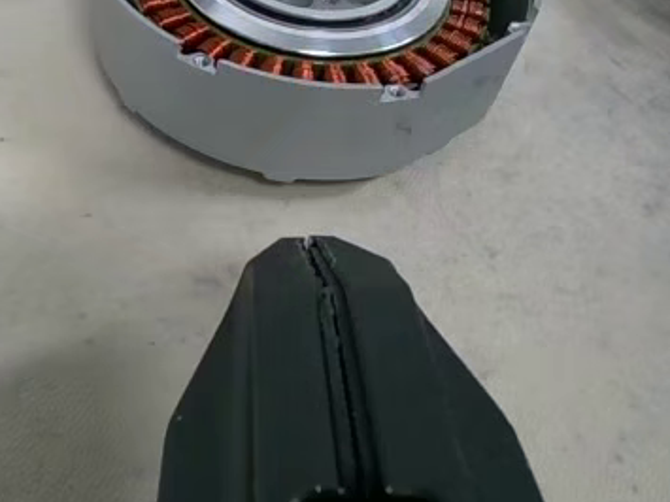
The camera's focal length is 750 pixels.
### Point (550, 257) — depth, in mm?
About 145 millimeters.

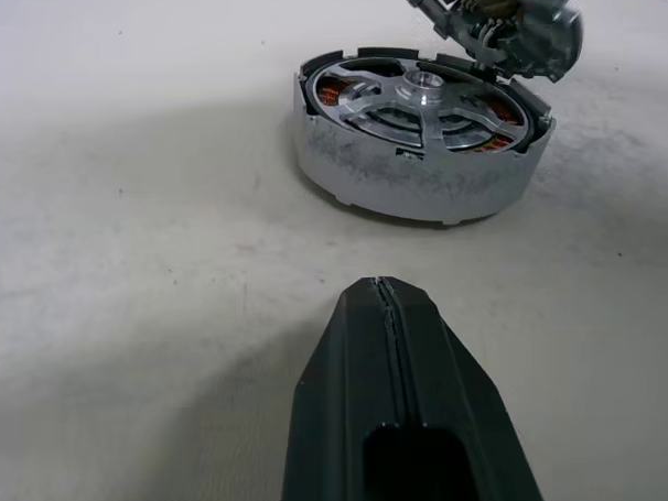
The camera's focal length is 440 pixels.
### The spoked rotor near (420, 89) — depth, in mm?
About 153 millimeters.

